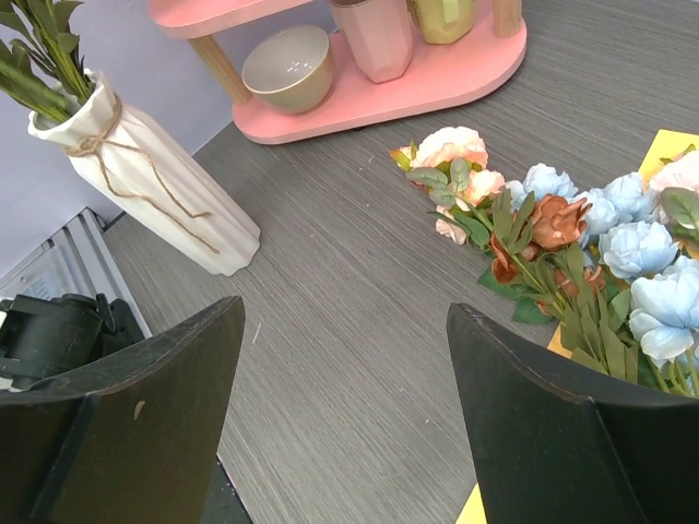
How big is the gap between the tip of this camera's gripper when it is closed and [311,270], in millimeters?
324

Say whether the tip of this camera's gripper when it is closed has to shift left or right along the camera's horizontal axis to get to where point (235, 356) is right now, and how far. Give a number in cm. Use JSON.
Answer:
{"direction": "left", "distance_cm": 3.6}

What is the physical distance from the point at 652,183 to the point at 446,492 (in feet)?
0.96

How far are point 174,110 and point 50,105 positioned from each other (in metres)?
0.36

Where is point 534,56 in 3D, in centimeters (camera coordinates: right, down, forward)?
(21.7, -24.3, 50.2)

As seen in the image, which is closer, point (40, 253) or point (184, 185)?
point (184, 185)

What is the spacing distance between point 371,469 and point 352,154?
0.35 m

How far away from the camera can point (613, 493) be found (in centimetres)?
6.1

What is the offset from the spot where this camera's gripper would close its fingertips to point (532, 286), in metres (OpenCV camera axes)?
(0.138, 0.001, 0.168)

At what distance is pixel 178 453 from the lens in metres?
0.10

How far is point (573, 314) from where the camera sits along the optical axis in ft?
0.98

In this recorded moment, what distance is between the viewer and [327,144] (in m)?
0.55

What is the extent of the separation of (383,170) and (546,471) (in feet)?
1.47

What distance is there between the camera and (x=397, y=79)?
20.46 inches

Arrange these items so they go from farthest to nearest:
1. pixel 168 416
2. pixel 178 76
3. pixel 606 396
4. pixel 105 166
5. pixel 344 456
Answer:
pixel 178 76
pixel 344 456
pixel 105 166
pixel 168 416
pixel 606 396

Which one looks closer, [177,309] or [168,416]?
[168,416]

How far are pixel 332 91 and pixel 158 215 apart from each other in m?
0.28

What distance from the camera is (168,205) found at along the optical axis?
1.277 feet

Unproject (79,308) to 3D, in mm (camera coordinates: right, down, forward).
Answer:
(-251, 43, 391)

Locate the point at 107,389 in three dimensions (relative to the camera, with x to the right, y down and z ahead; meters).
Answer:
(-0.041, 0.022, 0.072)

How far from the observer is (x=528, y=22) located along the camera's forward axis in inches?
20.85

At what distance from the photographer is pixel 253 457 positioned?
1.302ft

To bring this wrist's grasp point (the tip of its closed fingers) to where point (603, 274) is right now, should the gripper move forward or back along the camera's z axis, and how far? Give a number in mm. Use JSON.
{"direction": "forward", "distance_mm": 169}

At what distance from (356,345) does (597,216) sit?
9.28 inches

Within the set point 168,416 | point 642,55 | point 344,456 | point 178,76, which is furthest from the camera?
point 178,76

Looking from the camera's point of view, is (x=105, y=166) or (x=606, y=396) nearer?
(x=606, y=396)

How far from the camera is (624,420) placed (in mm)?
54
